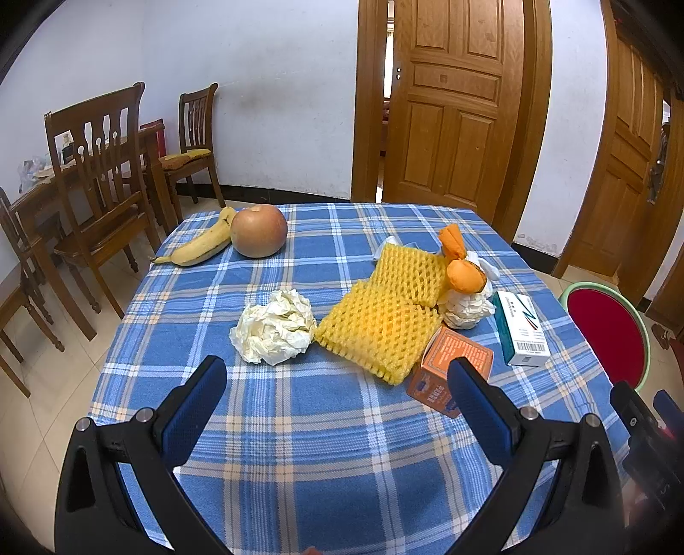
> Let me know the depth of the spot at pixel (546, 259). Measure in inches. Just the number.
46.9
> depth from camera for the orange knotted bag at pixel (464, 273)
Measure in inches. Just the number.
7.7
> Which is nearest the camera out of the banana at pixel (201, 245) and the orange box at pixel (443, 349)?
orange box
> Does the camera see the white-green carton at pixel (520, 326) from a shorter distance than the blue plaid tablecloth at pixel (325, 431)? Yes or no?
no
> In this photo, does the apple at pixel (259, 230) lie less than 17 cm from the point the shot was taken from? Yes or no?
no
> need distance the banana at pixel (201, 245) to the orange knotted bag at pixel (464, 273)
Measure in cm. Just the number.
29.5
